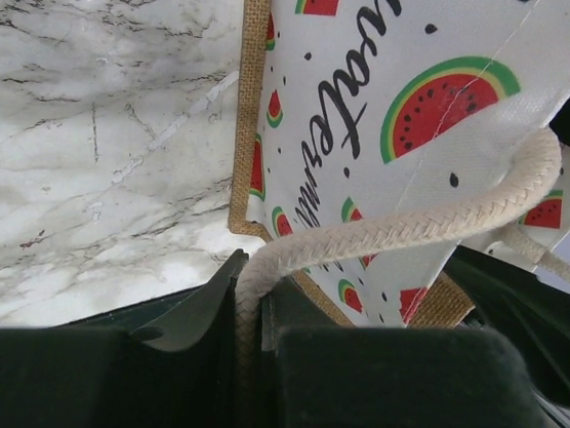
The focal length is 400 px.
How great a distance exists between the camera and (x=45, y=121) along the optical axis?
0.174 m

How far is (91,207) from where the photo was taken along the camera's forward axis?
0.707ft

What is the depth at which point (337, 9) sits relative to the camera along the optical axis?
0.510 feet

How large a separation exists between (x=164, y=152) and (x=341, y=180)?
0.107 m

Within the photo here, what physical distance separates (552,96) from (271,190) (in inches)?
6.47

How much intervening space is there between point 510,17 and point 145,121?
6.41 inches

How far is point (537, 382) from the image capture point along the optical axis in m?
0.164

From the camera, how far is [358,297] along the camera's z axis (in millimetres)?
192

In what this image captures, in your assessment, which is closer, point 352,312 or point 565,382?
point 565,382

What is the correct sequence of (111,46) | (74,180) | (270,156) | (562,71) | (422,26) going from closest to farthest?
1. (562,71)
2. (422,26)
3. (111,46)
4. (74,180)
5. (270,156)

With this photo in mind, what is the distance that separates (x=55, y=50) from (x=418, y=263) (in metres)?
0.164

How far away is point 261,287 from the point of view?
0.100 m

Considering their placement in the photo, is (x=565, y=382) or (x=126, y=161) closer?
(x=565, y=382)

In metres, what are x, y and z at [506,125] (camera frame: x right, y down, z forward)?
(0.062, -0.024, 0.112)

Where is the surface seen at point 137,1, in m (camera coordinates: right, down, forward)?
(-0.063, -0.090, 0.166)

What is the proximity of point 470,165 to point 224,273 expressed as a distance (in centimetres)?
7.9

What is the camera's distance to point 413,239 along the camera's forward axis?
0.304 feet

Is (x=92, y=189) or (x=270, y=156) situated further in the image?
(x=270, y=156)

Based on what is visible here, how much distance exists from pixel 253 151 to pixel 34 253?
137mm

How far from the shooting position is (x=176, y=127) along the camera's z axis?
21.7 cm

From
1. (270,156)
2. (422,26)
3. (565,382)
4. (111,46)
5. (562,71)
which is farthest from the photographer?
(270,156)

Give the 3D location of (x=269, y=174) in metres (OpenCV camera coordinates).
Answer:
(-0.010, -0.024, 0.244)

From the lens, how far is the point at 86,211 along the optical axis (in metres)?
0.216
